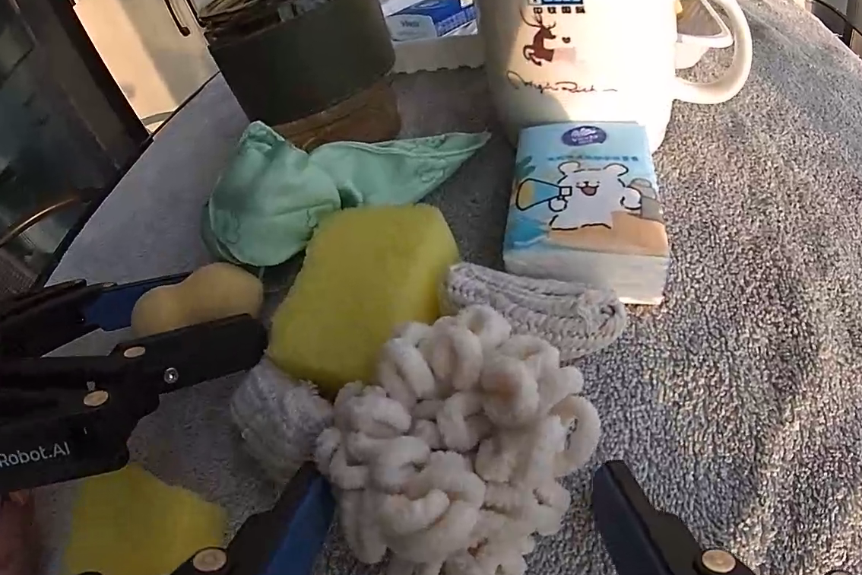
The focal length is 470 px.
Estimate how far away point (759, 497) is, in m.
0.106
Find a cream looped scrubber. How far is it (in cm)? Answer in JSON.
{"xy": [459, 443], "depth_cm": 10.7}
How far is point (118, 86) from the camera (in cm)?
84.2
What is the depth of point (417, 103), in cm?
25.6
